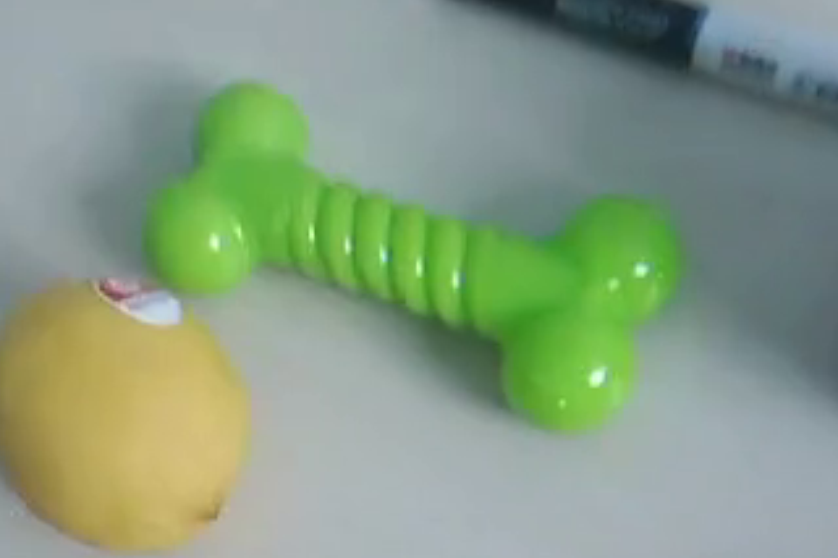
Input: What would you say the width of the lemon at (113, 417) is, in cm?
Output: Roughly 6.8 cm.
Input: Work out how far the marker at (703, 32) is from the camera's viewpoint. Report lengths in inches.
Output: Roughly 12.7 in.
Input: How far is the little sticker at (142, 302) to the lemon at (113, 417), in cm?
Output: Roughly 3.0 cm.
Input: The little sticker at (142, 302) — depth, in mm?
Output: Roughly 301 mm.
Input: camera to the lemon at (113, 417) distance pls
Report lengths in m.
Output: Roughly 0.290 m.
